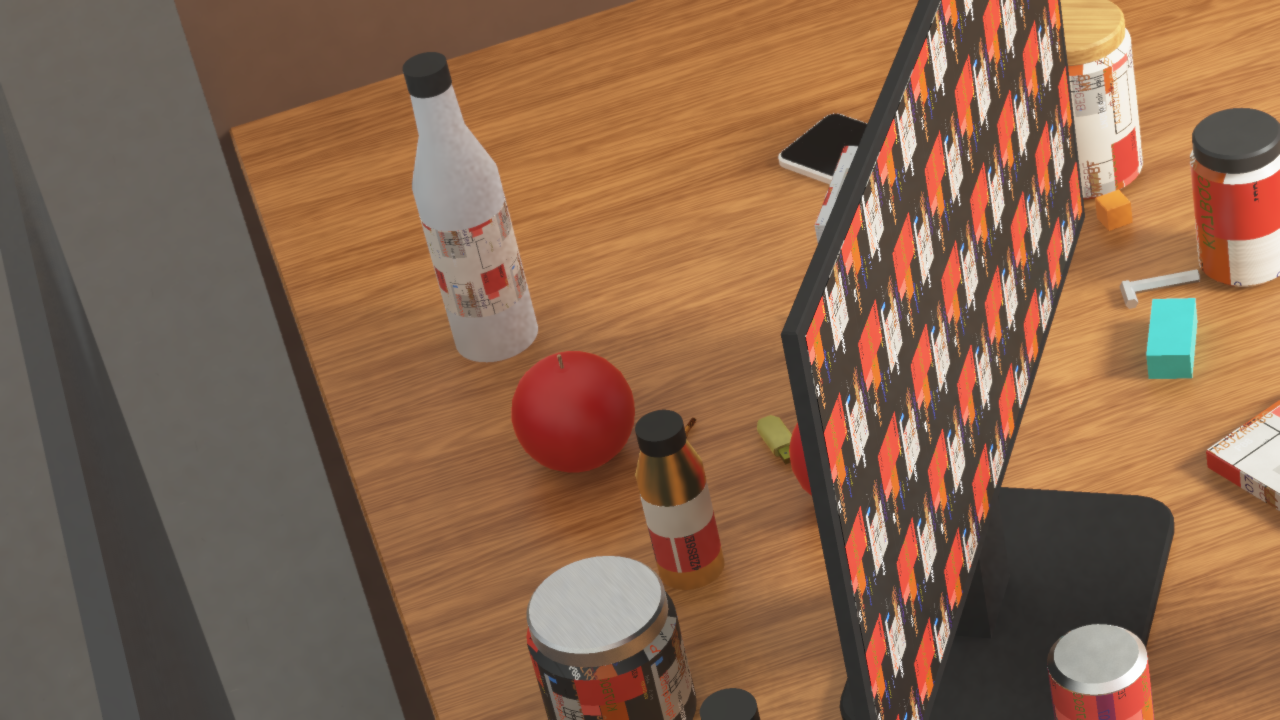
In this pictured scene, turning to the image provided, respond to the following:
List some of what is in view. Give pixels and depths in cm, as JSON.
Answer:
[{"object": "jar", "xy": [608, 644], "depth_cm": 175.3}]

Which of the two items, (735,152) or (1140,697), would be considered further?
(735,152)

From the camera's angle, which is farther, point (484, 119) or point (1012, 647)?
point (484, 119)

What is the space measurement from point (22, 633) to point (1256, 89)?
1.544 metres

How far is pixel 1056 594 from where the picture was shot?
72.59 inches

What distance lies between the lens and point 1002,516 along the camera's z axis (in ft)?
6.258

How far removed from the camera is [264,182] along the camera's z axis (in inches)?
93.77

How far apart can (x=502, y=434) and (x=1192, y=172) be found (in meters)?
0.496

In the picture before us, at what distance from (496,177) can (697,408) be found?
0.209m

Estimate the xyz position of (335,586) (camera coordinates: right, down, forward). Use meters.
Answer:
(-0.316, 0.235, 3.172)

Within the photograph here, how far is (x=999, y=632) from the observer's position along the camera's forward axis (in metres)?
1.827

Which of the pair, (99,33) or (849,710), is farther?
(99,33)

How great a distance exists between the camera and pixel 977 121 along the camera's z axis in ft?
5.545

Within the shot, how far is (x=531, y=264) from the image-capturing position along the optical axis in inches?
87.79

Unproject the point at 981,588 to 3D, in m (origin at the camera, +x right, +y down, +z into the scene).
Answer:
(0.201, 0.135, 1.800)

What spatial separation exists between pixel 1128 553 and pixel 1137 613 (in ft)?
0.176

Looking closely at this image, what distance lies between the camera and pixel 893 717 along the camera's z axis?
1.578m

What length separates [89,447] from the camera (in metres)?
2.024
